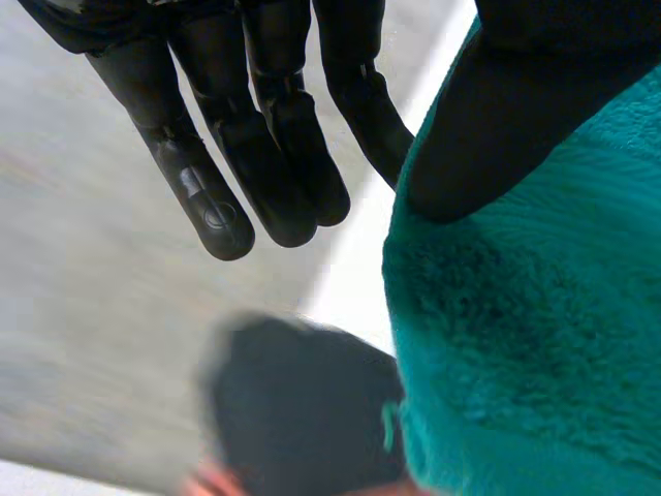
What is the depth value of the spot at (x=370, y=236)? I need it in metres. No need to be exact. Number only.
0.54
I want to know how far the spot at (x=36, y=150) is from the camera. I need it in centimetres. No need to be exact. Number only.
47
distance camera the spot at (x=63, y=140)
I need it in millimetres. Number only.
480
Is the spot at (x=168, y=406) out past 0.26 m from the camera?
yes
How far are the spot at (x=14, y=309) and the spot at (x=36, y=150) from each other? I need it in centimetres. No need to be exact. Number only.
19
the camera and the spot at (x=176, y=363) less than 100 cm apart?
yes
